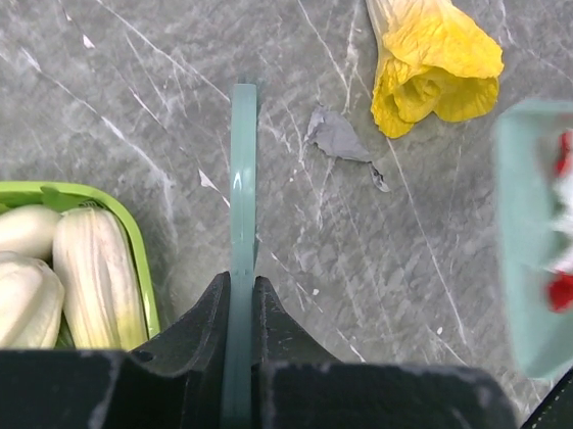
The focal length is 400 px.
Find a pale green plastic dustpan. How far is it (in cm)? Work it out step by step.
Pixel: (551, 341)
Edges: (542, 101), (542, 378)
Apparent span = 378 − 101 = 277 px
Real span ≈ 14.3 cm
Depth = focal length × real span ÷ apparent span = 400 × 14.3 ÷ 277 = 20.6 cm
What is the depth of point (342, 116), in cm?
44.7
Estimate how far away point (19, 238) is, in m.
0.306
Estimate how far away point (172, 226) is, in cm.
40.4
